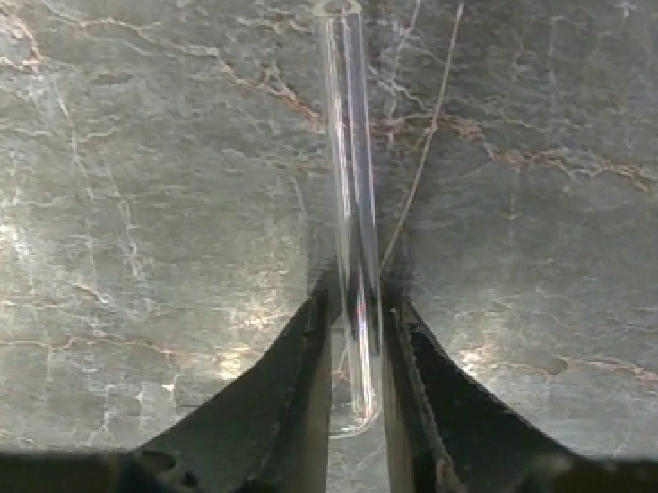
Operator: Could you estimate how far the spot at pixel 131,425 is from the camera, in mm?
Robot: 179
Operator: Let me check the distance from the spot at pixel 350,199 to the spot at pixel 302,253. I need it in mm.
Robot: 16
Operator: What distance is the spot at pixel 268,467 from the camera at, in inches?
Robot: 2.8
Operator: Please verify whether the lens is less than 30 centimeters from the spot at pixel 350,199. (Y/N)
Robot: Y
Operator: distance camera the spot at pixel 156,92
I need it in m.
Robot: 0.122
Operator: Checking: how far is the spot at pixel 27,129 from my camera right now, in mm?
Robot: 129
